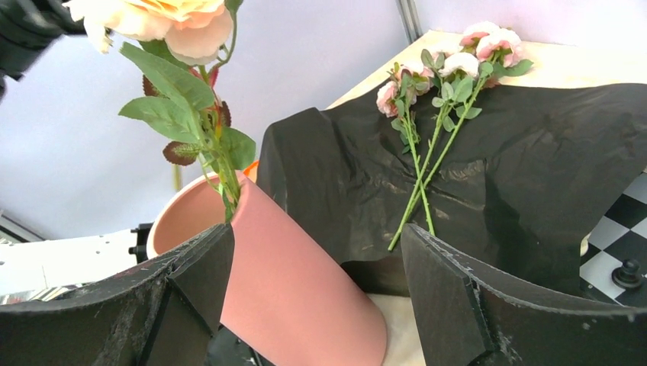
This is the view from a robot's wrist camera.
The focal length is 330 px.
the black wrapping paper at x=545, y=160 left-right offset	0.277 metres to the right
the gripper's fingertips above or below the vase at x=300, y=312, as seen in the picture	above
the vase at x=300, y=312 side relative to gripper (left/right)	left
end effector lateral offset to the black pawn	0.274 metres to the right
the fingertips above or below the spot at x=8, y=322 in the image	above
